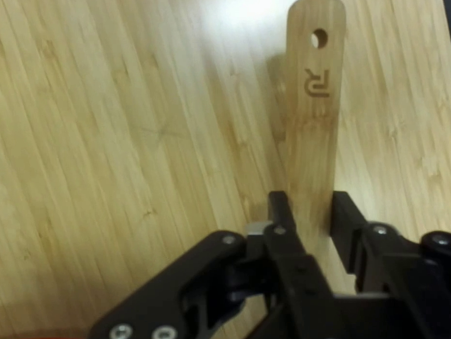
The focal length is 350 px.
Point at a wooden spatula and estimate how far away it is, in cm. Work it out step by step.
Location: (315, 103)
Edge pixels: (287, 123), (337, 126)
Size in the image = √((337 - 287)² + (126 - 123)²) = 50 px
Physical size ≈ 2.1 cm
Depth = focal length × physical size / size in the image = 350 × 2.1 / 50 = 14.7 cm
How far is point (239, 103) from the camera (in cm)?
19.5
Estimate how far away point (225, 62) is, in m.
0.192
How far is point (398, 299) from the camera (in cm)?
9.1
